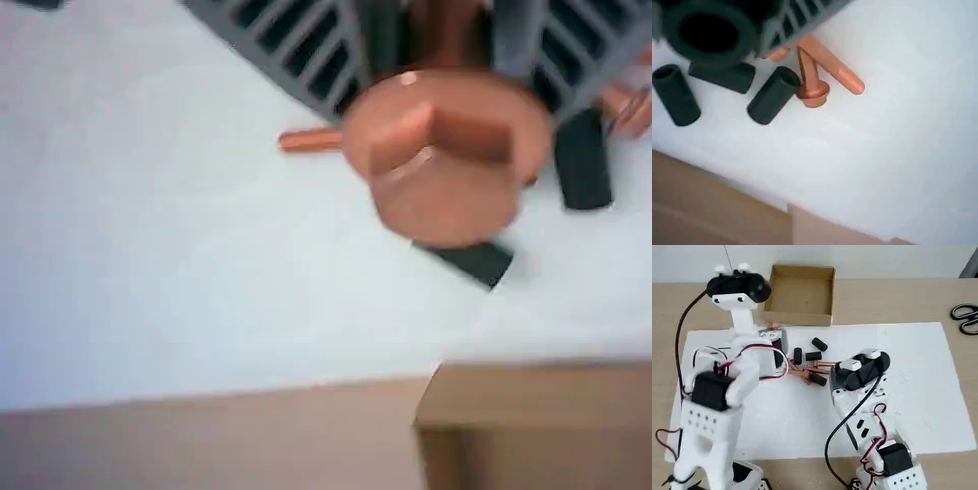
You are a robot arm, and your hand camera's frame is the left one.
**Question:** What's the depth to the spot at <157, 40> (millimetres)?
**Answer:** 391

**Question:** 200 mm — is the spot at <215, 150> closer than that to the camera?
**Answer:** No

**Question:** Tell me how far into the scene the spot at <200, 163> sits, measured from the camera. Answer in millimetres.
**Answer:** 388

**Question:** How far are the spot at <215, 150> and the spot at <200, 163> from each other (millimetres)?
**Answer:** 17

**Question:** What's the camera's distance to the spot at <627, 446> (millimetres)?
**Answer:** 355

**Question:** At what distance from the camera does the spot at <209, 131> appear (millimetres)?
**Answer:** 387

